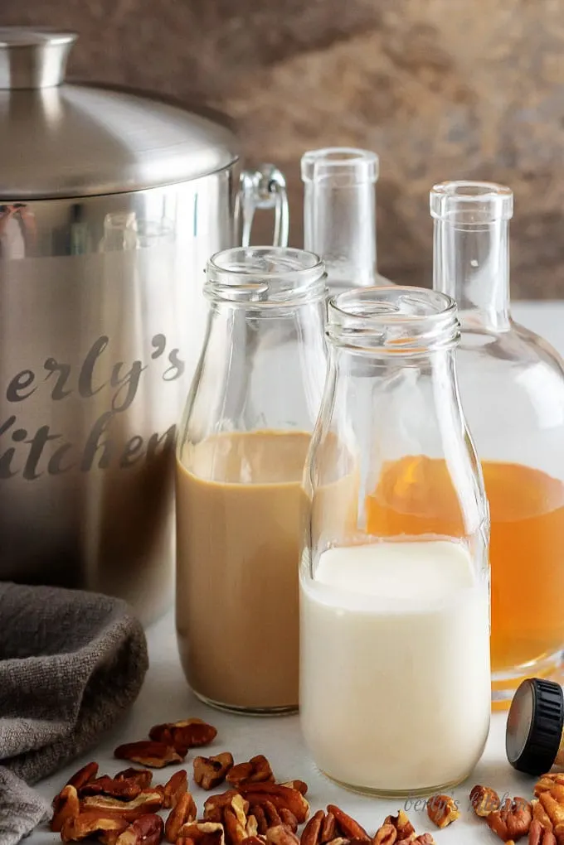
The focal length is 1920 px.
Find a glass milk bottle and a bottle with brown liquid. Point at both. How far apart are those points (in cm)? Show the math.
Glass milk bottle: pixel (385, 565), depth: about 63.3 cm
Bottle with brown liquid: pixel (247, 476), depth: about 67.7 cm
Difference across the image: about 5.4 cm
Depth difference = 67.7 - 63.3 = 4.4 cm
Distance = sqrt(difference across the image^2 + depth difference^2) = sqrt(5.4^2 + 4.4^2) = 7.0 cm
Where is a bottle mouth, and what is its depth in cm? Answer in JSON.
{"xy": [392, 321], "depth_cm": 60.1}
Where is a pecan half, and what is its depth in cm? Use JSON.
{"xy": [126, 806], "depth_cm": 62.0}
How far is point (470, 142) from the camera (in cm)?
87.7
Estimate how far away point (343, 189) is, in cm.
72.9
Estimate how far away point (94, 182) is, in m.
0.663
